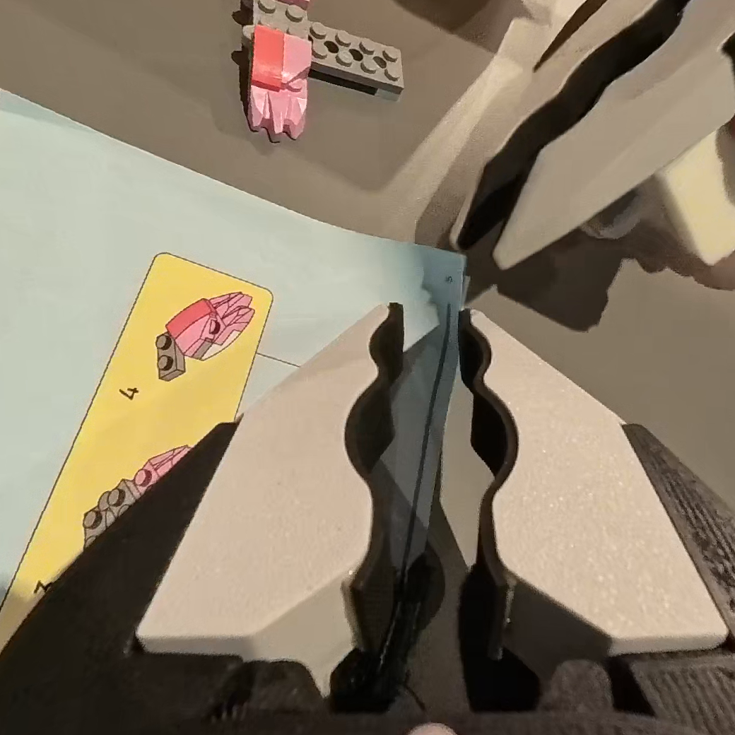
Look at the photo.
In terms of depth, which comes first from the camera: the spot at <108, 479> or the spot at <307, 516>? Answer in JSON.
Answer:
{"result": "spot at <307, 516>"}
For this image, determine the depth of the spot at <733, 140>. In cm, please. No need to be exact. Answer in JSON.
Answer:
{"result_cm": 13}
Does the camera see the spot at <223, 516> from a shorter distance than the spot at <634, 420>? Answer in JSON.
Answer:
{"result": true}
